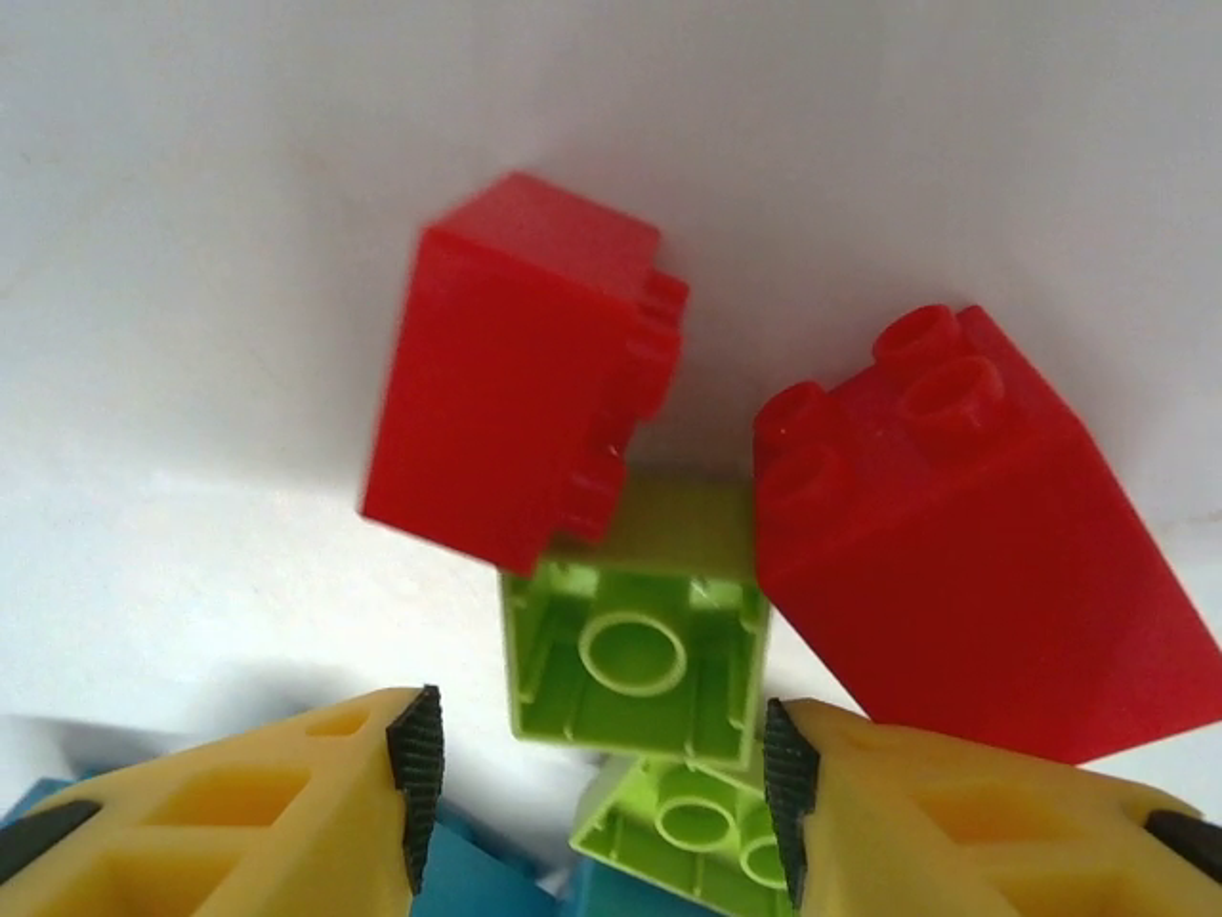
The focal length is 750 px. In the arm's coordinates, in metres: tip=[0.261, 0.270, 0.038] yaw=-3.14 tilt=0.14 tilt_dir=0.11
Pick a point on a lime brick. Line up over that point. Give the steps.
Lime brick: pixel (636, 660)
Going straight down, the gripper lands at: (622, 700)
Offset right in the picture ~ 0.001 m
Offset up in the picture ~ 0.006 m
Picture right, in the arm's axes = (cos(yaw), sin(yaw)) = (cos(-3.14), sin(-3.14)) = (-1.000, -0.002)
Picture up, in the arm's axes = (-sin(yaw), cos(yaw)) = (0.002, -1.000)
Move = offset right * picture right + offset up * picture up = 0.001 * (-1.000, -0.002) + 0.006 * (0.002, -1.000) = (-0.001, -0.006) m
Goal = tip + move = (0.261, 0.270) + (-0.001, -0.006) = (0.260, 0.264) m
Distance to move = sqrt((-0.001)**2 + (-0.006)**2) = 0.006 m
Lined up to begin with (within 0.02 m)? 0.006 < 0.02, so yes
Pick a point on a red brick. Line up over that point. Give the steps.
Red brick: pixel (526, 373)
Going straight down, the gripper lands at: (622, 700)
Offset right in the picture ~ -0.008 m
Offset up in the picture ~ 0.049 m
Picture right, in the arm's axes = (cos(yaw), sin(yaw)) = (cos(-3.14), sin(-3.14)) = (-1.000, -0.002)
Picture up, in the arm's axes = (-sin(yaw), cos(yaw)) = (0.002, -1.000)
Move = offset right * picture right + offset up * picture up = -0.008 * (-1.000, -0.002) + 0.049 * (0.002, -1.000) = (0.008, -0.049) m
Goal = tip + move = (0.261, 0.270) + (0.008, -0.049) = (0.269, 0.221) m
Distance to move = sqrt(0.008**2 + (-0.049)**2) = 0.050 m
Lined up to begin with (within 0.02 m)? 0.050 >= 0.02, so no
